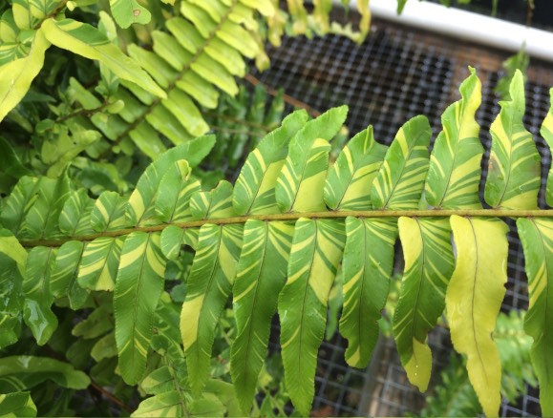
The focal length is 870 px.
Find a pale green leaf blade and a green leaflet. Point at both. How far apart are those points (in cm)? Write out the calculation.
Pale green leaf blade: at (307, 303), depth ≈ 27.6 cm
Green leaflet: at (257, 300), depth ≈ 28.1 cm
Difference in the image plane ≈ 1.6 cm
Depth difference = 28.1 - 27.6 = 0.5 cm
Distance = √(difference in the image plane² + depth difference²) = √(1.6² + 0.5²) = 1.7 cm
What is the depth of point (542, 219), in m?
0.269
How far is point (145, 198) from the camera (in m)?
0.309
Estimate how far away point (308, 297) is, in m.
0.276
